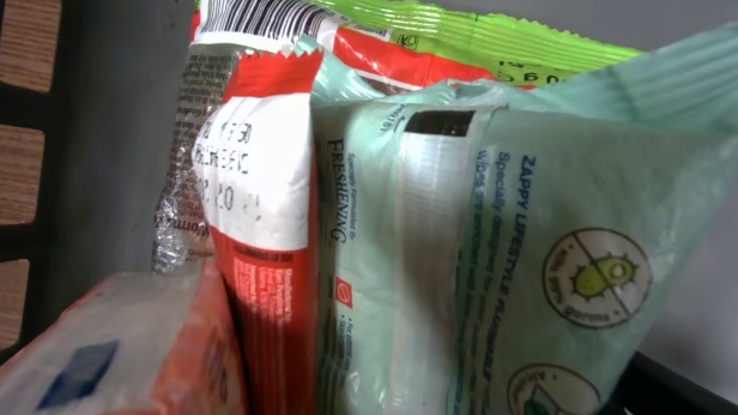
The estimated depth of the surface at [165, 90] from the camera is 11.6 cm.
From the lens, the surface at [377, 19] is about 10.3 cm away.
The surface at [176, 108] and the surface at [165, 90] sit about 0.6 cm from each other.
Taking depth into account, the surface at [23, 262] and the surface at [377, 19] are 12.0 cm apart.
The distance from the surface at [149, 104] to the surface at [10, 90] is 3.1 cm.
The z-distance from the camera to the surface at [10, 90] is 9.8 cm.
